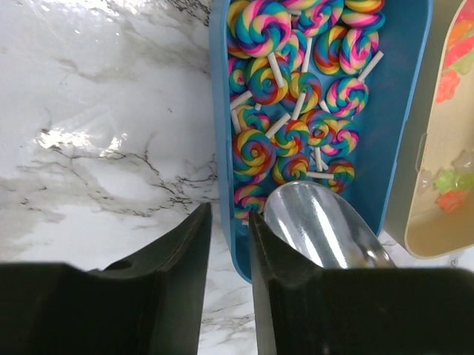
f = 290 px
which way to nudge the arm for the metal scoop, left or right Right.
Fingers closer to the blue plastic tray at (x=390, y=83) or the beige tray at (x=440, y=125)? The blue plastic tray.
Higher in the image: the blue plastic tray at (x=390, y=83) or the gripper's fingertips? The blue plastic tray at (x=390, y=83).
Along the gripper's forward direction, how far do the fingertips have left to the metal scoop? Around 1.4 centimetres.
